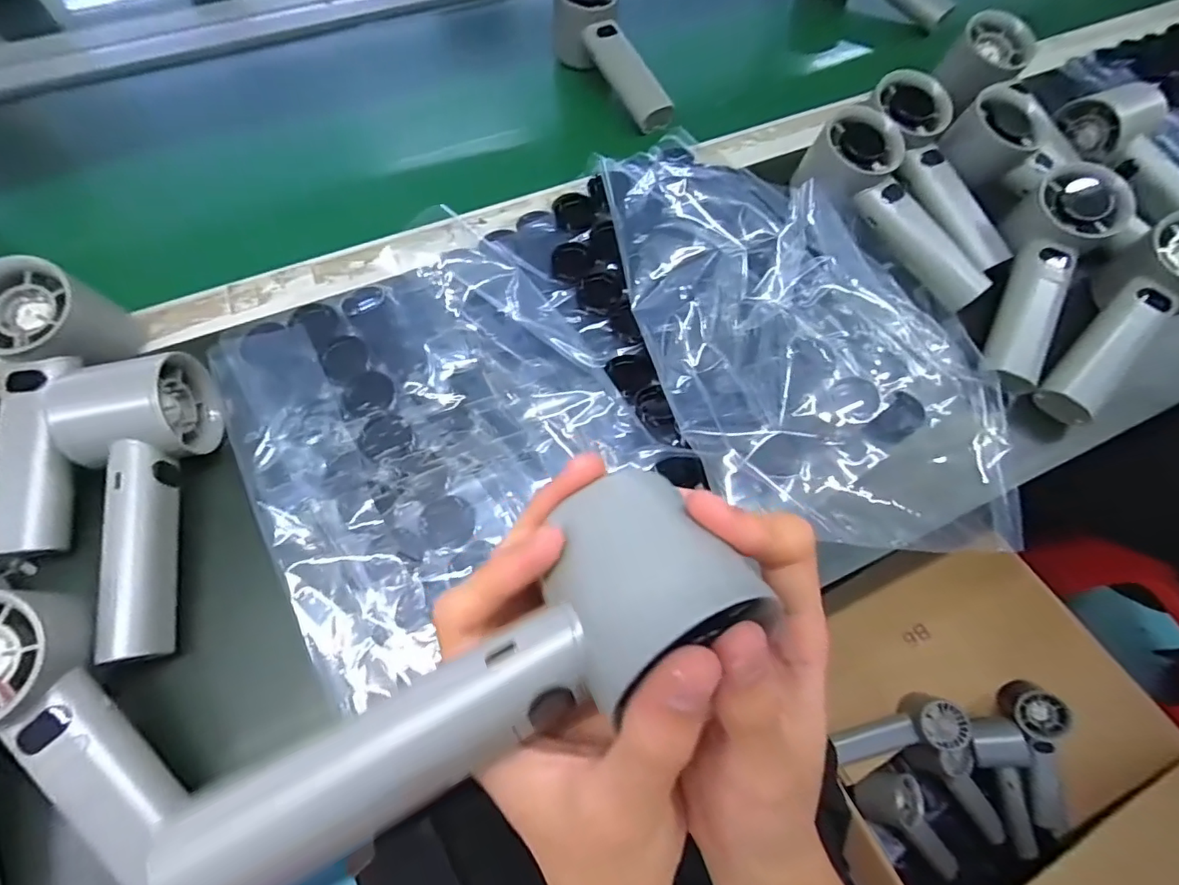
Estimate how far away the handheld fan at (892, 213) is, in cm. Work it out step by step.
Edges: (814, 141), (991, 284)
Physical span ≈ 16.3 cm
Apparent span = √((991 − 814)² + (284 − 141)²) = 228 px
Focal length ≈ 530 px
Depth = focal length × physical span / apparent span = 530 × 16.3 / 228 = 37.9 cm
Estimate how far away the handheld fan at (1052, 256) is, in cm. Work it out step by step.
Edges: (1104, 166), (989, 369)
Physical span ≈ 15.7 cm
Apparent span = √((1104 − 989)² + (369 − 166)²) = 233 px
Depth = focal length × physical span / apparent span = 530 × 15.7 / 233 = 35.7 cm
